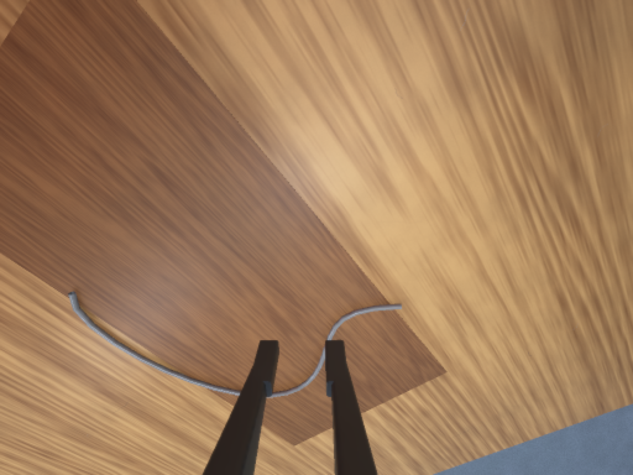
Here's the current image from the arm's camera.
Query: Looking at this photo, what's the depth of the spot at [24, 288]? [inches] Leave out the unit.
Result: 10
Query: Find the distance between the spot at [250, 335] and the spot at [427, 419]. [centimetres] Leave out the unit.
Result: 29
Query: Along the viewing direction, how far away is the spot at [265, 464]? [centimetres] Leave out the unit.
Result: 41
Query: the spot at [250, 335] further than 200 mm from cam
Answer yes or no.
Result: Yes.
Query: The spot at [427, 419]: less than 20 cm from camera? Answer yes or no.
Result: No.
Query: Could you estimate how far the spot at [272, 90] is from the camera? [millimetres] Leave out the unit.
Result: 189
